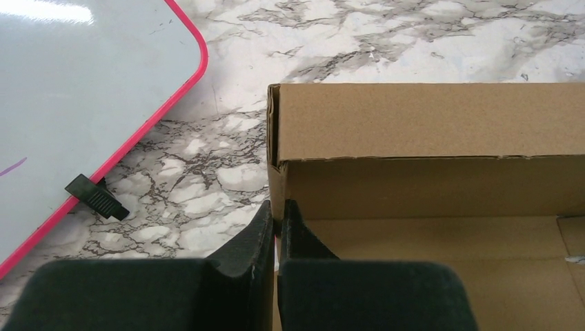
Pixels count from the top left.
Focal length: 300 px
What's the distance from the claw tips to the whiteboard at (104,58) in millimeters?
Distance from the claw tips to the whiteboard is estimated at 153 mm.

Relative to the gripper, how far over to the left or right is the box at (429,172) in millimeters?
Relative to the jaws, the side-to-side position of the box is 73 mm right.

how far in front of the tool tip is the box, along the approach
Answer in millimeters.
The approach-axis offset between the TCP and the box is 10 mm.

